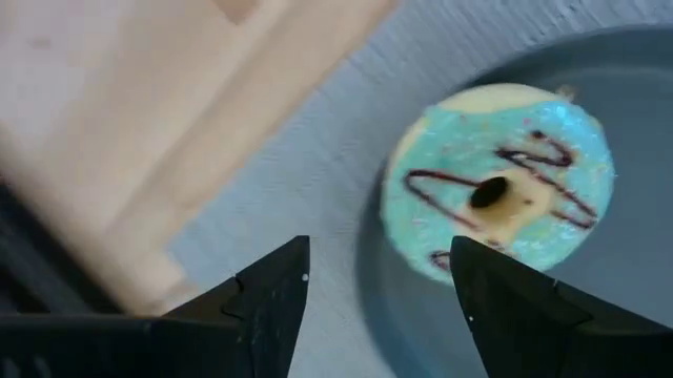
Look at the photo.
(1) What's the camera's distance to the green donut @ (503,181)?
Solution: 126 mm
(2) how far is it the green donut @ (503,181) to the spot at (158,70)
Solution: 176 mm
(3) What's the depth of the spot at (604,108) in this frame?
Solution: 134 mm
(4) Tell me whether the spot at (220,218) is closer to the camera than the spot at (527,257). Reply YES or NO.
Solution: NO
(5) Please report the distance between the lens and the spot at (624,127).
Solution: 135 mm
